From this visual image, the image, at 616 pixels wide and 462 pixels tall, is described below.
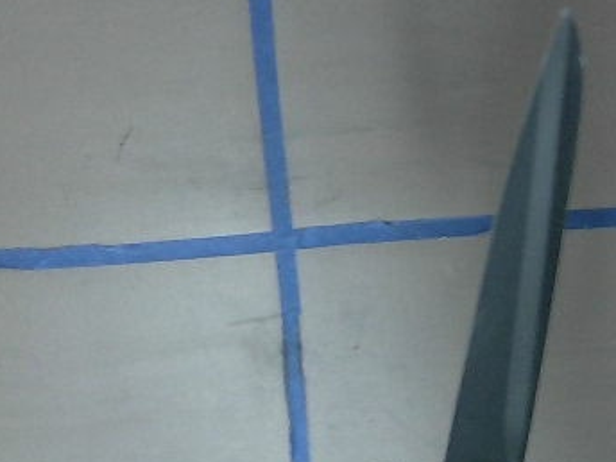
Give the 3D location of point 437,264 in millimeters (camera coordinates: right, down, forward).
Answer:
(58, 15, 374)

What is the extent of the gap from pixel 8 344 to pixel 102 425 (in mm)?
57

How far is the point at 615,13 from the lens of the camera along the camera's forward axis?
340mm

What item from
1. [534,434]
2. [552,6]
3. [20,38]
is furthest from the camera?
[534,434]

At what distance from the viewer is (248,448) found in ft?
1.332

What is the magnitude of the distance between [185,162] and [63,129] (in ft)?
0.172

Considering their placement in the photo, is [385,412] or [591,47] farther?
[385,412]

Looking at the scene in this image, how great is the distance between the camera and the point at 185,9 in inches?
14.04

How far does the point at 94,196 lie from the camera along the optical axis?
0.380 meters

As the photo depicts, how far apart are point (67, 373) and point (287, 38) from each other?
0.609ft

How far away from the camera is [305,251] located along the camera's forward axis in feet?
1.241

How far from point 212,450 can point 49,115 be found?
6.70 inches

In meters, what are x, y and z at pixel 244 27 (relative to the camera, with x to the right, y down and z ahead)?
(-0.025, -0.083, 0.356)

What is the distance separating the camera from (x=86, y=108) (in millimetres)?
371

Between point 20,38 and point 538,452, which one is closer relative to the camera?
point 20,38

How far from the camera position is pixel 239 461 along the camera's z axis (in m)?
0.408

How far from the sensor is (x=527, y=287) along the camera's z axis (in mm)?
131

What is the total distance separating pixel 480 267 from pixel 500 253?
24.5 centimetres

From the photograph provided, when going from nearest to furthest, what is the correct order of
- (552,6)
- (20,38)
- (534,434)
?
(552,6) → (20,38) → (534,434)

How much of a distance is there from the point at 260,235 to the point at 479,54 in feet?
0.403

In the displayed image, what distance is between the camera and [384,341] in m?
0.386

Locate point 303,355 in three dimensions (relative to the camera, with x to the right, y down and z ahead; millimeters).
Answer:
(-2, 58, 391)
